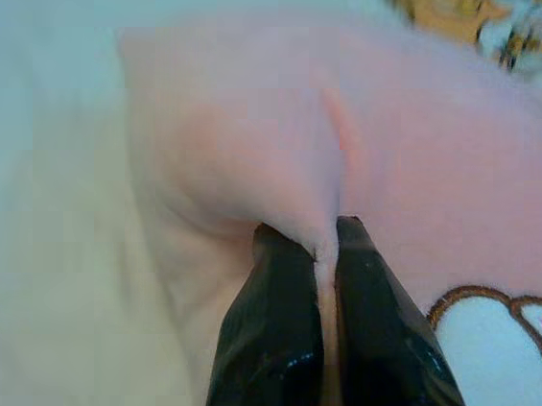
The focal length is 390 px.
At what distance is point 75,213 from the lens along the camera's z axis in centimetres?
25.9

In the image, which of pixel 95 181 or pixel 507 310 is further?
pixel 95 181

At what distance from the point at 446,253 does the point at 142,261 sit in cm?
18.0

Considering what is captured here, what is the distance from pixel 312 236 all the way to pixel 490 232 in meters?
0.074

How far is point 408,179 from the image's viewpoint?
4.84 inches

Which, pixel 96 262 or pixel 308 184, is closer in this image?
pixel 308 184

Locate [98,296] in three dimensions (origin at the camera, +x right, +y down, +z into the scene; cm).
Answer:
(-9.8, 5.3, 22.5)

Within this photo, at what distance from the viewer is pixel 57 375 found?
0.654 ft

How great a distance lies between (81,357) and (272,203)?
177 mm

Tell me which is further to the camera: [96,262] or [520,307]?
[96,262]

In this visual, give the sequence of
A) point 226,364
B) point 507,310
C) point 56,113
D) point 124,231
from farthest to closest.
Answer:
point 56,113 → point 124,231 → point 507,310 → point 226,364

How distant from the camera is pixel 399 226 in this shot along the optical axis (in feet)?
0.376

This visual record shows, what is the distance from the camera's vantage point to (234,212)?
0.296ft

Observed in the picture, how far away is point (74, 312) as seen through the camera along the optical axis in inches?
8.61

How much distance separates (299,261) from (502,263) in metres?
0.075

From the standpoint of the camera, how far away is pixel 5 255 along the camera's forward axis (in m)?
0.237

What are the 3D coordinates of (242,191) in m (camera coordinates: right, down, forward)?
(-0.006, -0.002, 0.085)

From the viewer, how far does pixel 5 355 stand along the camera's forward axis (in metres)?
0.203

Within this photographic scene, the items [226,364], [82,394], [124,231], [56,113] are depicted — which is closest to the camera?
[226,364]

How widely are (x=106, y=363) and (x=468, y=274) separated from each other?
18.0 centimetres

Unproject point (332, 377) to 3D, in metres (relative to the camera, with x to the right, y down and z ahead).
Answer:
(0.011, 0.031, 0.069)

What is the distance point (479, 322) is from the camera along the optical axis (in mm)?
101

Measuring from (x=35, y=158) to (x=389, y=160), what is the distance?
265 mm
